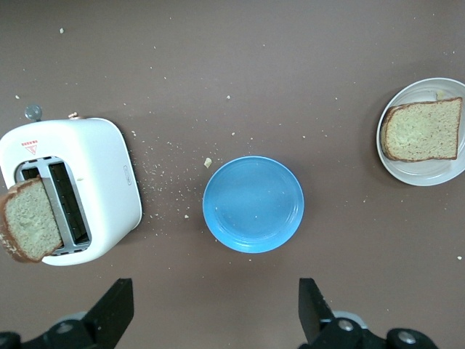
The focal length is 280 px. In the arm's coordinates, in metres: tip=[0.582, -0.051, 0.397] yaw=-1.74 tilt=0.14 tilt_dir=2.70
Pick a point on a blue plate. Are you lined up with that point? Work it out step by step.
Blue plate: at (254, 195)
Going straight down, the gripper lands at: (237, 164)
Gap right in the picture ~ 0.033 m
Gap up in the picture ~ -0.065 m
Picture right, in the arm's axes = (cos(yaw), sin(yaw)) = (cos(-1.74), sin(-1.74)) = (-0.168, -0.986)
Picture up, in the arm's axes = (-sin(yaw), cos(yaw)) = (0.986, -0.168)
Move = gap right * picture right + gap up * picture up = 0.033 * (-0.168, -0.986) + (-0.065) * (0.986, -0.168) = (-0.070, -0.022) m
New position = tip + move = (0.582, -0.051) + (-0.070, -0.022) = (0.512, -0.073) m
Distance to move = sqrt((-0.070)**2 + (-0.022)**2) = 0.073 m
Lined up (within 0.02 m)? 0.073 >= 0.02, so no
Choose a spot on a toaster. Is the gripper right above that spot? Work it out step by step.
Toaster: at (80, 156)
Going straight down, the gripper lands at: (237, 164)
Gap right in the picture ~ -0.221 m
Gap up in the picture ~ 0.039 m
Picture right, in the arm's axes = (cos(yaw), sin(yaw)) = (cos(-1.74), sin(-1.74)) = (-0.168, -0.986)
Picture up, in the arm's axes = (-sin(yaw), cos(yaw)) = (0.986, -0.168)
Move = gap right * picture right + gap up * picture up = -0.221 * (-0.168, -0.986) + 0.039 * (0.986, -0.168) = (0.076, 0.211) m
New position = tip + move = (0.582, -0.051) + (0.076, 0.211) = (0.658, 0.160) m
Distance to move = sqrt(0.076**2 + 0.211**2) = 0.224 m
Lined up (within 0.02 m)? 0.224 >= 0.02, so no
